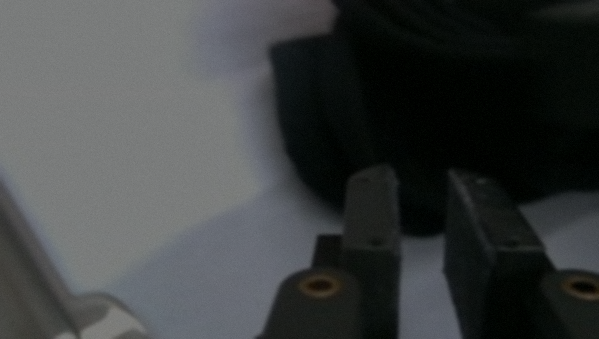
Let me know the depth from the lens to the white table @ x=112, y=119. Estimated at 14.2 centimetres.
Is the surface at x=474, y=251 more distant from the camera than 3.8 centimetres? yes
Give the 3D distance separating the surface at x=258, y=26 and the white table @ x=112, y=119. It comes to 5.8 centimetres.
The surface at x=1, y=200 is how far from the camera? About 12.1 centimetres.
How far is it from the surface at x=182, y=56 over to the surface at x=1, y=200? Just about 6.3 centimetres.
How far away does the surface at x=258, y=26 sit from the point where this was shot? I'd estimate 17.3 centimetres.
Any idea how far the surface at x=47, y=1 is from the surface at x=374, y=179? It comes to 11.9 centimetres.
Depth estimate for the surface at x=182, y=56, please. Close to 15.9 centimetres.
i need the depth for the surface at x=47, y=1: 15.9 centimetres, roughly.
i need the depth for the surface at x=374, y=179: I'd say 9.5 centimetres.
